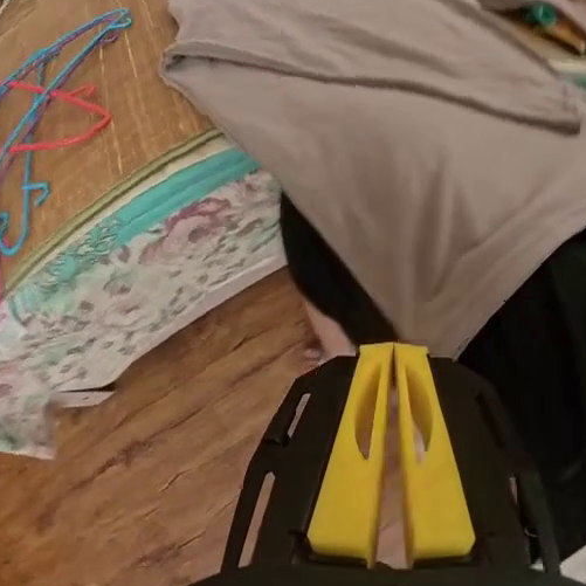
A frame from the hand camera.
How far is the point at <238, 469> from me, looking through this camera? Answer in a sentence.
From the viewpoint of this photo, the point at <238, 469> is 72.6cm away.
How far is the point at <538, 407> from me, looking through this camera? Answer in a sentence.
From the viewpoint of this photo, the point at <538, 407> is 13.8cm away.
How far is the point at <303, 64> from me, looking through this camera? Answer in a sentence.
From the viewpoint of this photo, the point at <303, 64> is 30.3cm away.
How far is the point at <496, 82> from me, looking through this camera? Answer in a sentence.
From the viewpoint of this photo, the point at <496, 82> is 28.4cm away.
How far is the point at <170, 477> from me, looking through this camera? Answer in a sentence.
From the viewpoint of this photo, the point at <170, 477> is 74.4cm away.
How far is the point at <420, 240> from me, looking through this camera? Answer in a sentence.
From the viewpoint of this photo, the point at <420, 240> is 19.8cm away.
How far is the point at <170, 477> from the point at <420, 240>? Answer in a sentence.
Going straight from the point at <170, 477> to the point at <420, 240> covers 83.6cm.
